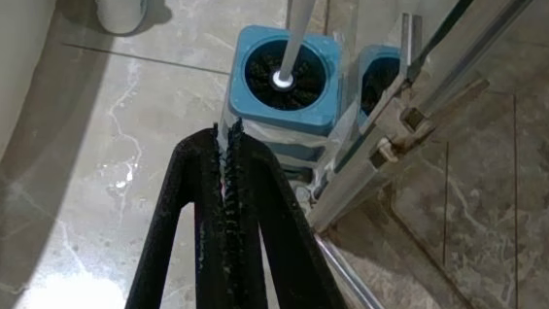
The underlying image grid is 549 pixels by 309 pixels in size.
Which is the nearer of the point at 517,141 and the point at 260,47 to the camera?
the point at 260,47

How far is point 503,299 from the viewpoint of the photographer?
2.403ft

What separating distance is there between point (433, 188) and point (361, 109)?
0.939 feet

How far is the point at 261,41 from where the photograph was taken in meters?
0.62

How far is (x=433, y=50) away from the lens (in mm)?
393

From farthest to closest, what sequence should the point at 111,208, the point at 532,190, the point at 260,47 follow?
the point at 532,190 → the point at 111,208 → the point at 260,47

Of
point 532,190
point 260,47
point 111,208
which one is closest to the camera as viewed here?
point 260,47

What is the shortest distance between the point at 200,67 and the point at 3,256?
33.8 centimetres

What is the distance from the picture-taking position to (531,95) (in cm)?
86.1

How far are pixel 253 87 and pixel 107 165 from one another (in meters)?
0.23

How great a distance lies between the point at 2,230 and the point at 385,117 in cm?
45.3

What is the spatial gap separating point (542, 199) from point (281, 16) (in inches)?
15.33

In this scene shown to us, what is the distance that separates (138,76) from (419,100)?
1.493 ft

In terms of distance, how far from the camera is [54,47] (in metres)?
0.77

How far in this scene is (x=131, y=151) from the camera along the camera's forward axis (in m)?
0.74

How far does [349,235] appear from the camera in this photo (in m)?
0.70

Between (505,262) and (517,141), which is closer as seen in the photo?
(505,262)

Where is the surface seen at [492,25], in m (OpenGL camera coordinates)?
(0.105, 0.064, -0.337)

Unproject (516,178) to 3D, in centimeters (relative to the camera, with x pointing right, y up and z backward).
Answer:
(28.2, -2.9, -80.8)

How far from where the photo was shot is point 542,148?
0.83 metres

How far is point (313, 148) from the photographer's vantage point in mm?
625

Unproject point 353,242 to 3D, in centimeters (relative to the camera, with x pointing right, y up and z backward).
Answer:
(8.1, -9.5, -69.7)
